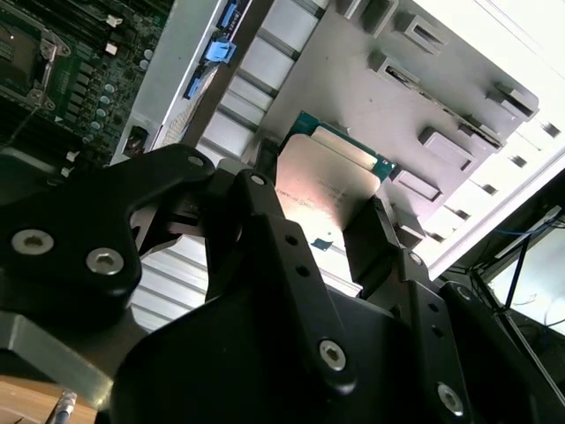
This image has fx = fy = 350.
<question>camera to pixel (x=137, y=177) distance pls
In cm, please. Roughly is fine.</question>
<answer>about 9 centimetres</answer>
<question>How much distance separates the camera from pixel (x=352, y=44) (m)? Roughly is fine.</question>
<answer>about 0.30 metres</answer>
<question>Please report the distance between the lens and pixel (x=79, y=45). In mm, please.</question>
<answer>about 295 millimetres</answer>
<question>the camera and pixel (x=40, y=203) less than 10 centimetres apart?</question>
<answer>yes</answer>
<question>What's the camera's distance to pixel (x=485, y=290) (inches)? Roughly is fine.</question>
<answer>about 52 inches</answer>
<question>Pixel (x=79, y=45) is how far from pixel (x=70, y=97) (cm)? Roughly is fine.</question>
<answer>about 5 centimetres</answer>
